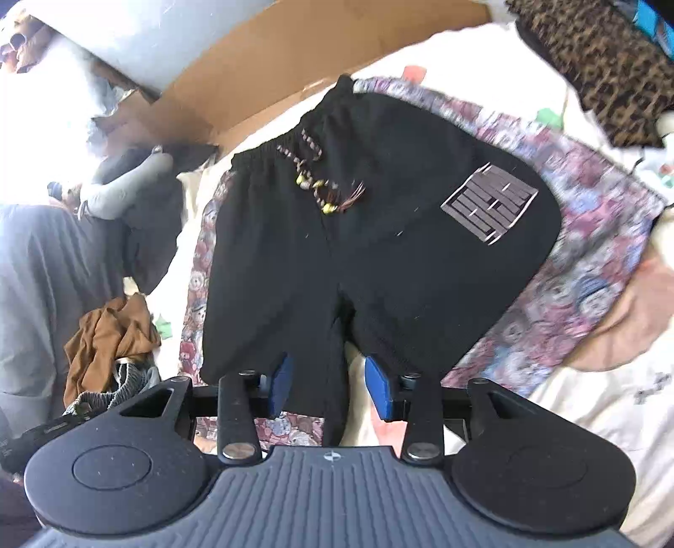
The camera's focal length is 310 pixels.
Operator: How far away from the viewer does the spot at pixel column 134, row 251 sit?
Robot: 61.8 cm
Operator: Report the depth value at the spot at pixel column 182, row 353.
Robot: 50.2 cm
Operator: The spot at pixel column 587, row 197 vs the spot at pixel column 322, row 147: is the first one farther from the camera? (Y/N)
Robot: N
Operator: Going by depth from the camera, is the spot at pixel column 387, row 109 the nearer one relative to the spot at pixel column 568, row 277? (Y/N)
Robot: N
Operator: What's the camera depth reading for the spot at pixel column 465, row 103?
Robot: 34.3 cm
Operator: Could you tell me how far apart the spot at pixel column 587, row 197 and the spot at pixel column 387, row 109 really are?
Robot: 29.6 cm
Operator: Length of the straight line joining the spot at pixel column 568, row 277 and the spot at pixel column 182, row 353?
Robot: 57.0 cm
